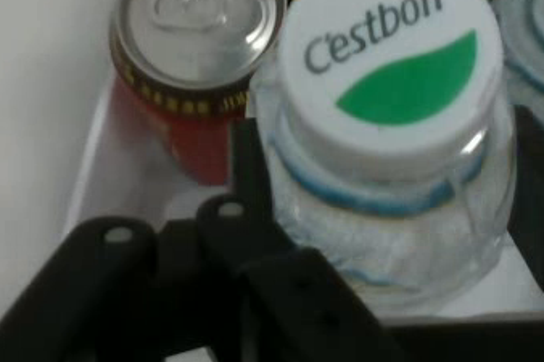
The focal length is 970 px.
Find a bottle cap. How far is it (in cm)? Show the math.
Pixel: (390, 49)
Endpoints: (279, 64), (501, 64)
Span in pixels = 501 - 279 = 222 px
Real span ≈ 3.5 cm
Distance = focal length · real span / span in pixels = 970 · 3.5 / 222 = 15.3 cm
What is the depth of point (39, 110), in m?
0.422
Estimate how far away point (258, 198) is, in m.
0.152
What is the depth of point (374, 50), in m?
0.155
